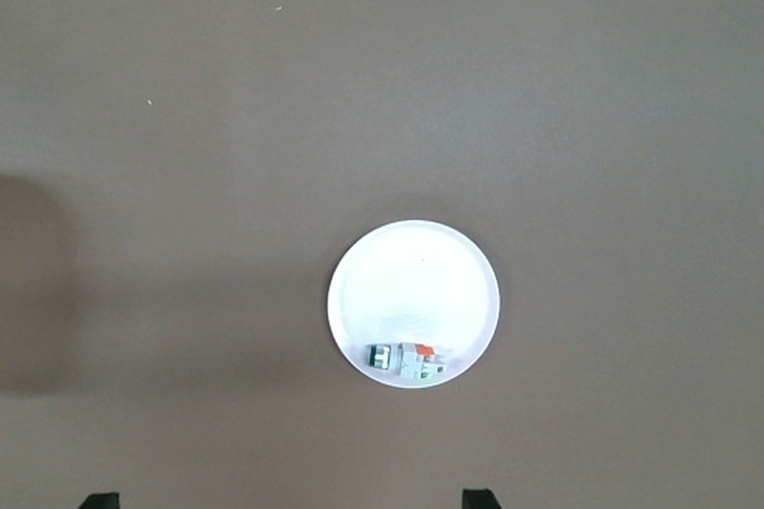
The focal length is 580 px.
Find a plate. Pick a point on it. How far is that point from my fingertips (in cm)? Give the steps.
Where the fingertips would meet: pixel (291, 502), depth ~ 16.4 cm
Plate: pixel (414, 282), depth ~ 63.1 cm
Ahead = object depth - fingertip depth = 63.1 - 16.4 = 46.7 cm
Right of the fingertips ~ 10.2 cm
Down from the fingertips ~ -7.0 cm
Total distance = sqrt(ahead**2 + right**2 + down**2) = sqrt(46.7**2 + 10.2**2 + (-7.0)**2) = 48.3 cm
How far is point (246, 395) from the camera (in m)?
0.67
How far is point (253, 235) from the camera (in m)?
0.64
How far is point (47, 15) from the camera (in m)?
0.60
